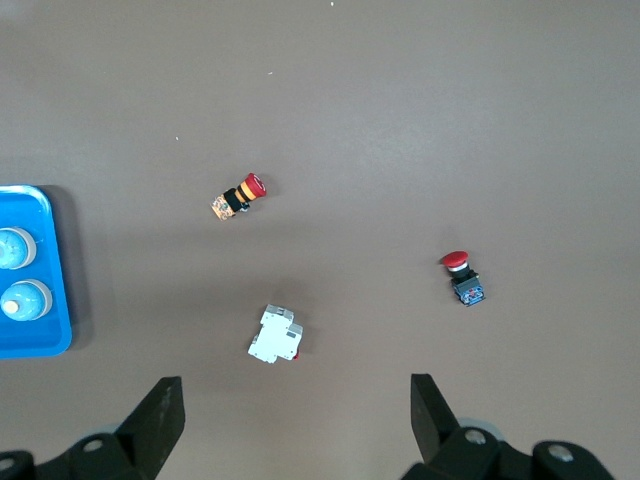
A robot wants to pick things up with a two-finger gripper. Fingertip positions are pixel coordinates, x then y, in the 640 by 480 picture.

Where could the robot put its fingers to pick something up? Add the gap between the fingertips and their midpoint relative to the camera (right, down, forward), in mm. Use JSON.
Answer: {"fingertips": [[255, 323], [305, 343]], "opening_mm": 85, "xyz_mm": [-65, 144, 610]}

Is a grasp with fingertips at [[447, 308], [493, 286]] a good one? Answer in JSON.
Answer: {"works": true}

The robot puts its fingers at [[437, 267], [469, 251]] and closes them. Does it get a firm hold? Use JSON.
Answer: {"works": true}

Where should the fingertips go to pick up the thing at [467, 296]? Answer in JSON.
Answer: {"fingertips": [[444, 284], [479, 269]]}

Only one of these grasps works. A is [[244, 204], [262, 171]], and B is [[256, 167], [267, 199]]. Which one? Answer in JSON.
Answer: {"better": "B", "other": "finger_hits_object"}

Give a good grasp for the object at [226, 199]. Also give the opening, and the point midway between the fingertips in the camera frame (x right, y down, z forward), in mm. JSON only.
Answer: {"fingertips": [[229, 181], [252, 213]], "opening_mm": 58, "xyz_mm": [-120, -65, 577]}

